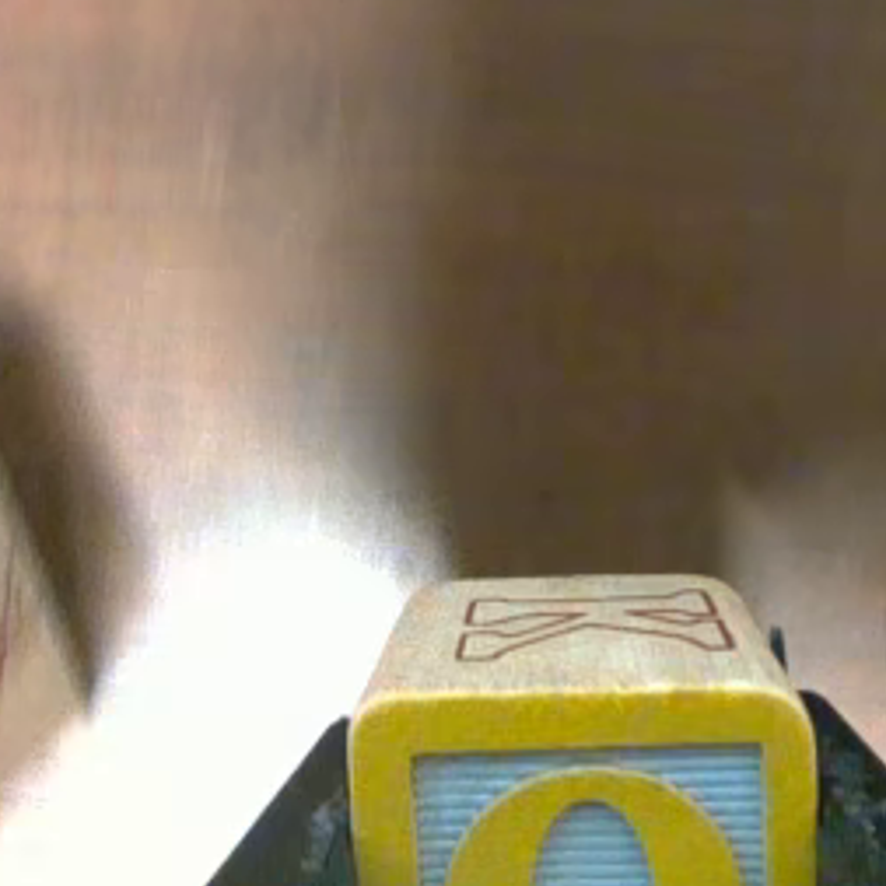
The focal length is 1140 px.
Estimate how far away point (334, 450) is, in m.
0.118
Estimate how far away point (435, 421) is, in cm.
11.7
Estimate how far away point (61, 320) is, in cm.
11.6
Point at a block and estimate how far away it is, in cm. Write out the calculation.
Position in the image: (583, 730)
Endpoints: (351, 801), (814, 797)
Apparent span = sqrt((814 - 351)^2 + (801 - 797)^2) = 463 px
Actual span: about 3.1 cm
Depth = focal length * actual span / apparent span = 1140 * 3.1 / 463 = 7.6 cm
